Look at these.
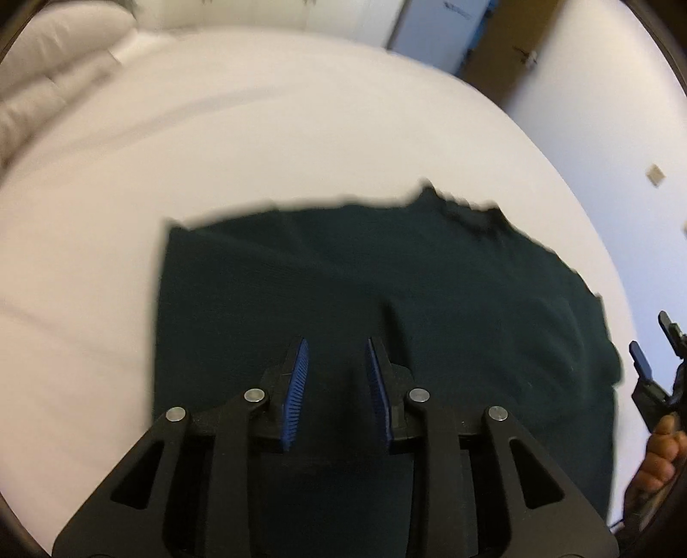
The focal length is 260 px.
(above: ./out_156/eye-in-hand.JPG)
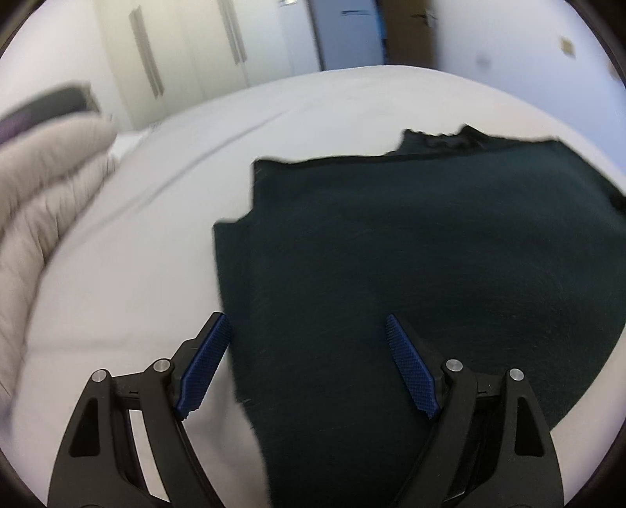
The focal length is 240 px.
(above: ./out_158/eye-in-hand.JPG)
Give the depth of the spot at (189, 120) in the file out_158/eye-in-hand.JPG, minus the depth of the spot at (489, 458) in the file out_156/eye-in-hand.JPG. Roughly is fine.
822 millimetres.
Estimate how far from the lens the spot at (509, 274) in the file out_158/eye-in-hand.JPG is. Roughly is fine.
Around 131 millimetres.
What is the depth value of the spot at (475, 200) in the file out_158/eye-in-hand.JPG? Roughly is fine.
Around 181 millimetres.
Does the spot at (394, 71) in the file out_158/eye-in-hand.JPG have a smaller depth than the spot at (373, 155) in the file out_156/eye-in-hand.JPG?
No.
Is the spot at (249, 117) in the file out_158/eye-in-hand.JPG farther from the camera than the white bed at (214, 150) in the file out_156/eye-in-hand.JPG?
Yes.
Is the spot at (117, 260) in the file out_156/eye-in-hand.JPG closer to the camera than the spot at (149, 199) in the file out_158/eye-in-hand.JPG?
Yes.
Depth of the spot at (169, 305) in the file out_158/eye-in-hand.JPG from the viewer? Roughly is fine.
Around 193 millimetres.
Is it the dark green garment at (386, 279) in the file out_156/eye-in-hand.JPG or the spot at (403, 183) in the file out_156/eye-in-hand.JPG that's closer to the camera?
The dark green garment at (386, 279) in the file out_156/eye-in-hand.JPG.
